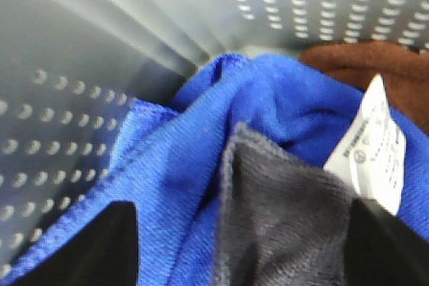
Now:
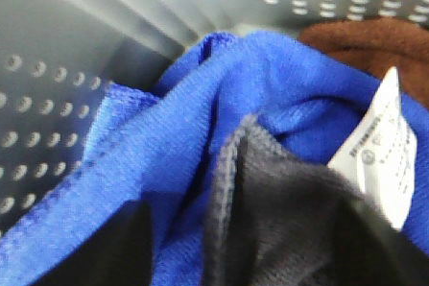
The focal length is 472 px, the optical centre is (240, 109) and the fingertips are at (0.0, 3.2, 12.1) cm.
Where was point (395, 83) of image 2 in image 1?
[381, 89]
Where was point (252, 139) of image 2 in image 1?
[254, 145]
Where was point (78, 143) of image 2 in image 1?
[106, 152]
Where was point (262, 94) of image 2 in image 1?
[269, 108]
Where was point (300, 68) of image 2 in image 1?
[302, 85]
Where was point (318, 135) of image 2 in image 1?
[318, 143]
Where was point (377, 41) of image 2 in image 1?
[370, 61]
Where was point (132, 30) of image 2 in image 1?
[153, 52]
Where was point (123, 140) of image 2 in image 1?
[149, 148]
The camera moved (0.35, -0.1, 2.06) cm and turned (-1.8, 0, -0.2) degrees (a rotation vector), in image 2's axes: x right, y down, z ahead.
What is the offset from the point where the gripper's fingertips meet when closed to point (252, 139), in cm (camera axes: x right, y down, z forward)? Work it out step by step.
Match in image 1: (254, 145)
Lens distortion: small
Without the rotation = (254, 145) rotated by (1.8, 0, 0.2) degrees = (254, 130)
Parallax in y = 130 - 139 = -9 px, too small to triangulate
Estimated depth ~ 12.6 cm
Right of the camera = (x - centre x) * depth / focal length = (252 - 240) * 12.6 / 472 = 0.3 cm
Down from the camera = (y - centre y) * depth / focal length = (139 - 109) * 12.6 / 472 = 0.8 cm
Offset = (right, down, depth) - fingertips = (0.3, 0.8, 12.6) - (0.0, 3.2, 12.1) = (0.3, -2.4, 0.5) cm
Between the fingers? no
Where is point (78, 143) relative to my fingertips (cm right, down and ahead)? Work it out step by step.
Match in image 1: (106, 152)
Lens distortion: small
Without the rotation = (106, 152) rotated by (1.8, 0, 0.2) degrees = (106, 137)
Parallax in x = 106 - 78 = 28 px
Pixels from centre = 106 - 240 = -134 px
Depth = (focal length * move right - pixels from centre * move ahead) / parallax = (472 * 0.35 - (-134) * 2.06) / 28 = (165.2 - (-276.04)) / 28 = 441.24 / 28 = 15.8 cm
Right of the camera = (x - centre x) * depth / focal length = (78 - 240) * 15.8 / 472 = -5.4 cm
Down from the camera = (y - centre y) * depth / focal length = (143 - 109) * 15.8 / 472 = 1.1 cm
Offset = (right, down, depth) - fingertips = (-5.4, 1.1, 15.8) - (0.0, 3.2, 12.1) = (-5.4, -2.1, 3.7) cm
Between the fingers? no
